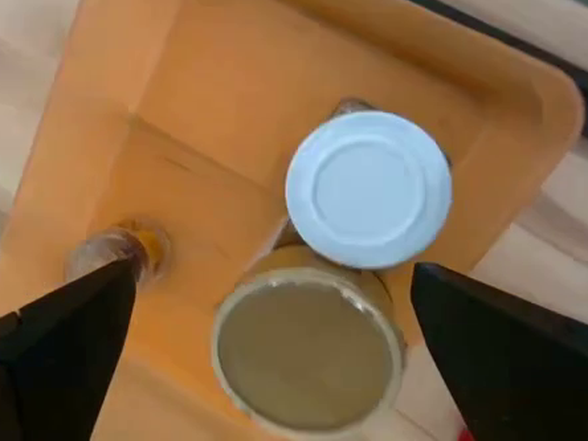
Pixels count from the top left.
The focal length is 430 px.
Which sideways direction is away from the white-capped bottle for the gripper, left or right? Left.
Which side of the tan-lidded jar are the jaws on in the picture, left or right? Left.
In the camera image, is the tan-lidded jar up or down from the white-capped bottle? Down.
